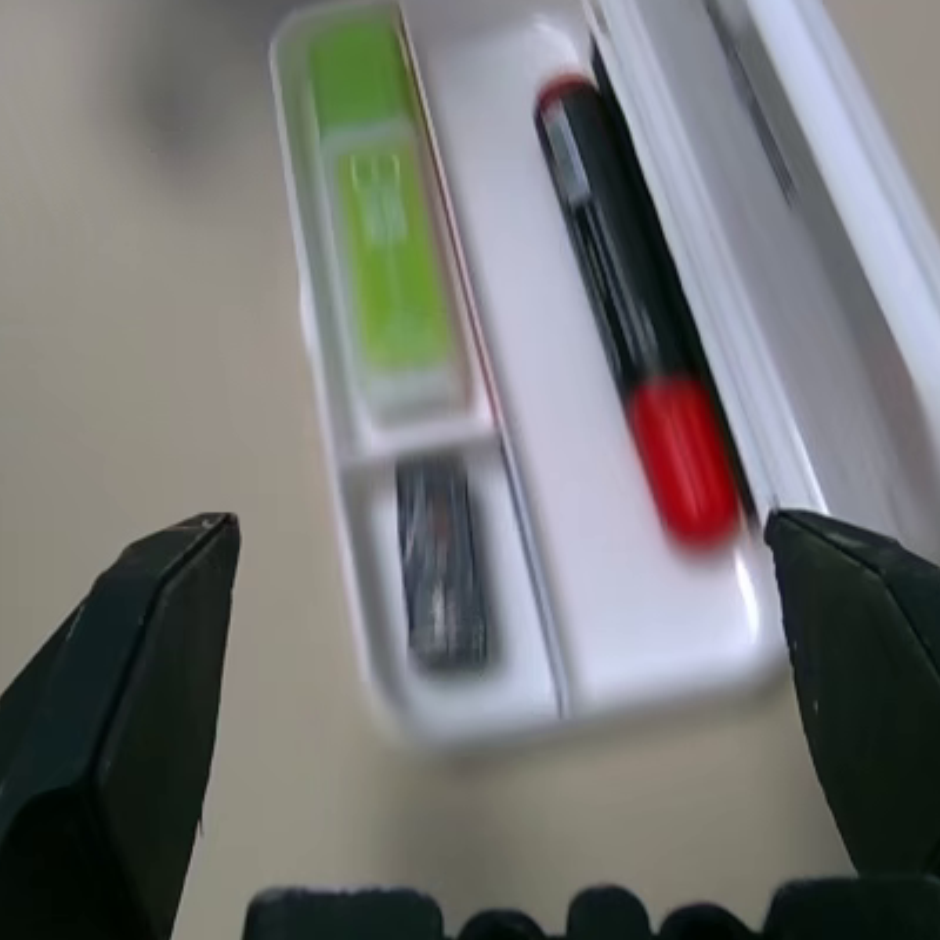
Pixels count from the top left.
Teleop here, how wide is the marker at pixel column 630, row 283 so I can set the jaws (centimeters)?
1.9 centimeters

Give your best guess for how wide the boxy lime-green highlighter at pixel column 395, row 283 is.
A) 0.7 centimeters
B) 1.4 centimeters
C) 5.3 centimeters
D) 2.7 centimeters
D) 2.7 centimeters

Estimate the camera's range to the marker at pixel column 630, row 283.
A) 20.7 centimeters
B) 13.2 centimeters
A) 20.7 centimeters

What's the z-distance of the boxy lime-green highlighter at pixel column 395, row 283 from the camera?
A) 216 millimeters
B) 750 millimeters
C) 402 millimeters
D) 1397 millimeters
A) 216 millimeters

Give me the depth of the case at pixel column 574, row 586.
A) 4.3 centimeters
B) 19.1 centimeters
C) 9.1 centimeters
B) 19.1 centimeters

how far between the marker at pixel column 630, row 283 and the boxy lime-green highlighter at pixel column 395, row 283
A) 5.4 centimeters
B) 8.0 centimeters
A) 5.4 centimeters

